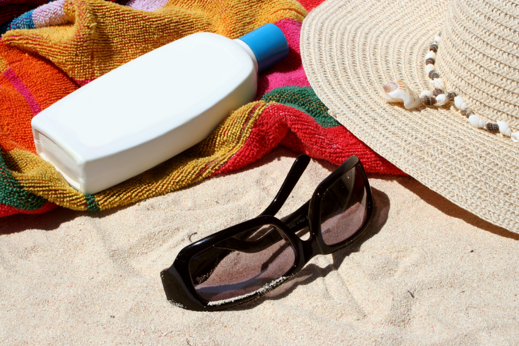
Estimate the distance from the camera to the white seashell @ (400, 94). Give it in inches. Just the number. 15.6
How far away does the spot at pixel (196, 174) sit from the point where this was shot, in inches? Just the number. 15.9
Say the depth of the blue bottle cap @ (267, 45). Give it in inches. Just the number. 18.1
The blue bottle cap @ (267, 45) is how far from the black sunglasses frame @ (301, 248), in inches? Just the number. 6.9
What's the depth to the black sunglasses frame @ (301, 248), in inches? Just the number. 13.7
